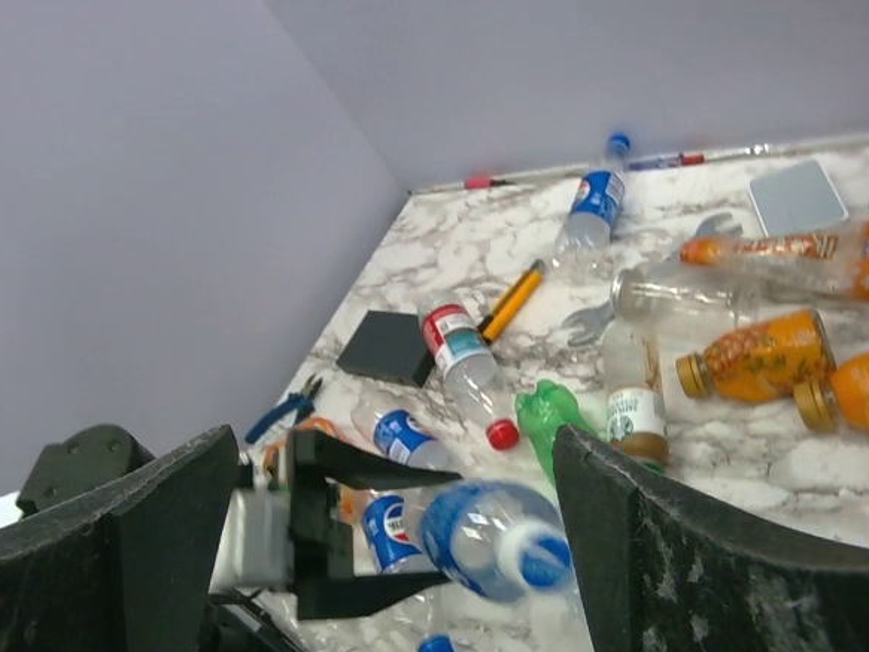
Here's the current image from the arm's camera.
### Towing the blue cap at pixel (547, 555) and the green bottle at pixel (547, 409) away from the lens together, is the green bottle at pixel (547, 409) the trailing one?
no

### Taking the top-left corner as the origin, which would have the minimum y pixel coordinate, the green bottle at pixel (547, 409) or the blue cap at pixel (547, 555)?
the green bottle

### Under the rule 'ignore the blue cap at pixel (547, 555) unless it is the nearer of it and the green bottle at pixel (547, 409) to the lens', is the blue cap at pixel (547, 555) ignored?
no

